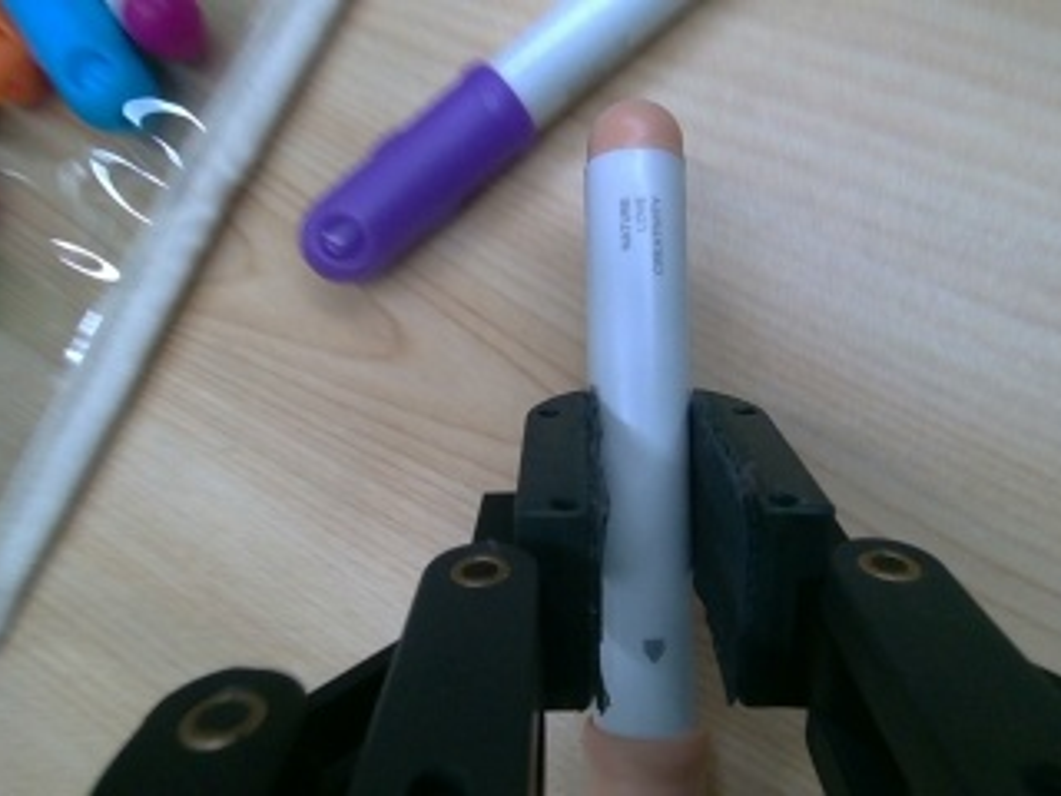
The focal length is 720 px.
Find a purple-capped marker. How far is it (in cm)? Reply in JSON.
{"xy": [432, 164], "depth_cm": 12.8}
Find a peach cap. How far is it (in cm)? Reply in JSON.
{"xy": [634, 131], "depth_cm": 9.7}
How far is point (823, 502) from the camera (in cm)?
7.4
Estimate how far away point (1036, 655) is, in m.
0.115
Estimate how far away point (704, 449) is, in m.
0.091
